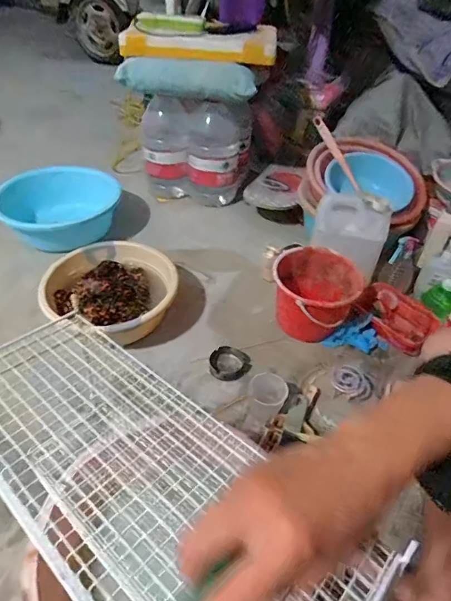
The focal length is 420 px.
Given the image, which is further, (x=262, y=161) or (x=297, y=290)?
(x=262, y=161)

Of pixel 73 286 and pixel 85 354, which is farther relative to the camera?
pixel 73 286

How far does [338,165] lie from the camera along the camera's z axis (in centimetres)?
119.9

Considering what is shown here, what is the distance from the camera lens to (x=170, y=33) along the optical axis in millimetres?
1223

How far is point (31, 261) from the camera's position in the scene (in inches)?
48.69

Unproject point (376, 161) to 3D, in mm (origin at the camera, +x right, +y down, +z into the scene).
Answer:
(475, -438, 1326)

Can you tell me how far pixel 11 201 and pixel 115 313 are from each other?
506mm

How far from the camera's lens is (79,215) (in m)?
1.305

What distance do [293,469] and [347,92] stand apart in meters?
2.108

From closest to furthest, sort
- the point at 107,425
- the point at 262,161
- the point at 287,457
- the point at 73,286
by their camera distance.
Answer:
the point at 287,457 → the point at 107,425 → the point at 73,286 → the point at 262,161

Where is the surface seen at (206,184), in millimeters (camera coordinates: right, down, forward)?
(-65, -392, 1424)

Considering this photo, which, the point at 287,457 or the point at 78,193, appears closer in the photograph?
the point at 287,457

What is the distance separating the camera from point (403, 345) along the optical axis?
1019 mm

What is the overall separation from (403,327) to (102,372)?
83.7cm

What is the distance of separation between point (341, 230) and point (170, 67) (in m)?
0.707

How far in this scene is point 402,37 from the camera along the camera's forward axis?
1.402 meters

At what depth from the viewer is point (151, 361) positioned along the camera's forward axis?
97.8 cm

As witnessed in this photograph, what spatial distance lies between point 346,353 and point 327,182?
504mm

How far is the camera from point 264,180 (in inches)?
56.66

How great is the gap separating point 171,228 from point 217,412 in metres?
0.773

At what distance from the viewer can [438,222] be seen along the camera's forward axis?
49.56 inches

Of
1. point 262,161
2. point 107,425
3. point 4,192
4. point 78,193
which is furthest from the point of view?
point 262,161

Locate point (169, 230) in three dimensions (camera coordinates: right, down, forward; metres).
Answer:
(-0.192, -0.240, 1.450)
